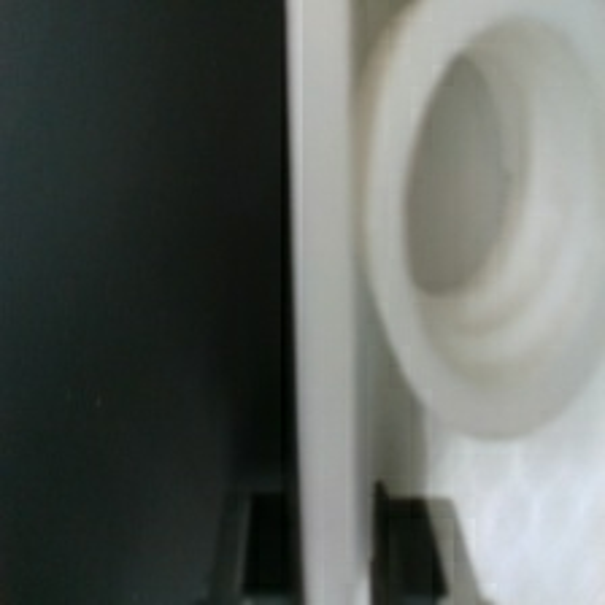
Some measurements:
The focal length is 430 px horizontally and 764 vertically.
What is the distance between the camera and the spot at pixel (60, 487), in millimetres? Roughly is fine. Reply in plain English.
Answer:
Maybe 99 mm.
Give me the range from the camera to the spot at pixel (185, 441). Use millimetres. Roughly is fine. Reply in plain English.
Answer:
Looks like 99 mm.
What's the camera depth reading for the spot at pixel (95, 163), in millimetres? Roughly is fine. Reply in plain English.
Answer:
Close to 89 mm.
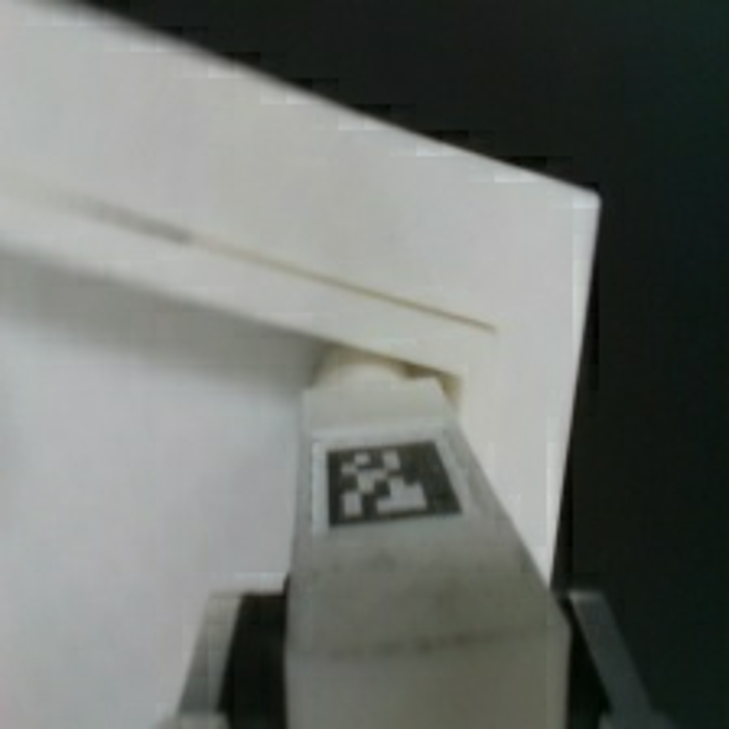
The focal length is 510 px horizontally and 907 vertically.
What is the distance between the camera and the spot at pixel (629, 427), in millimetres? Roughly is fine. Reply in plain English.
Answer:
Maybe 153 mm.
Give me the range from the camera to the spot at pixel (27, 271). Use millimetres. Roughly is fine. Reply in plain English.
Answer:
Looks like 134 mm.
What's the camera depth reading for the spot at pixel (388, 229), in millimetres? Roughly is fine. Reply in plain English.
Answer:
Close to 113 mm.
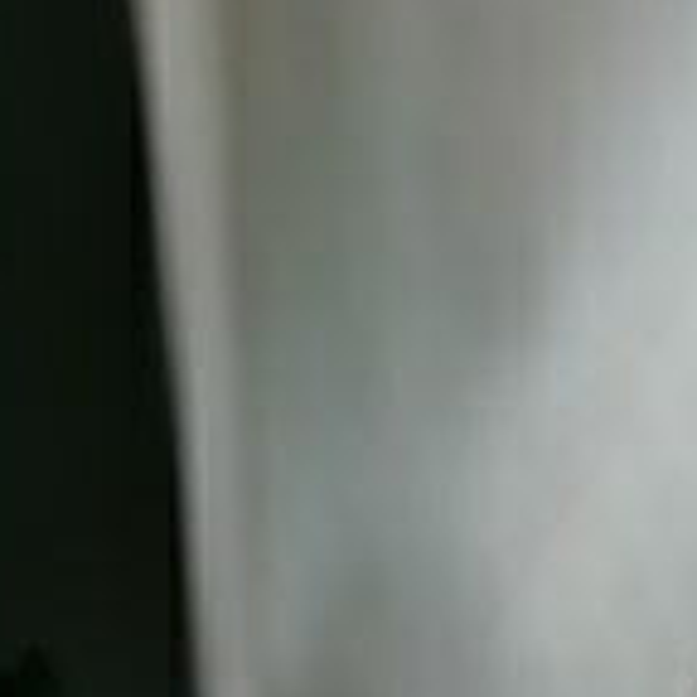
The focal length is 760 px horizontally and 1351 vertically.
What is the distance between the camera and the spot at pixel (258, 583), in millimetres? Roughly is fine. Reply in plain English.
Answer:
Maybe 135 mm.
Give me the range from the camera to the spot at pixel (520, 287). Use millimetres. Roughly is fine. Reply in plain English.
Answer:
Looks like 129 mm.
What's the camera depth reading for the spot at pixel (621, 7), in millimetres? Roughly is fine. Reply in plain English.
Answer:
Close to 122 mm.
